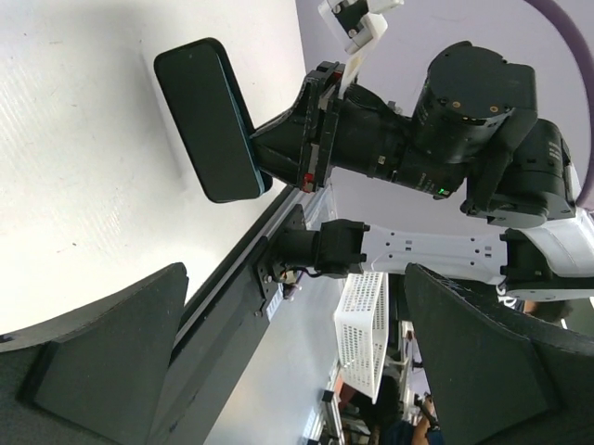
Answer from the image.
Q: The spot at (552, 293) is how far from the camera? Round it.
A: It's about 45 centimeters away.
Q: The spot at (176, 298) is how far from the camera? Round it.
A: It's about 14 centimeters away.
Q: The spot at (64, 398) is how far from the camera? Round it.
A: It's about 7 centimeters away.
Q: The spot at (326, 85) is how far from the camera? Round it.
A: It's about 27 centimeters away.
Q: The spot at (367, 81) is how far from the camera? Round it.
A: It's about 72 centimeters away.
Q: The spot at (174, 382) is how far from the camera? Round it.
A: It's about 38 centimeters away.
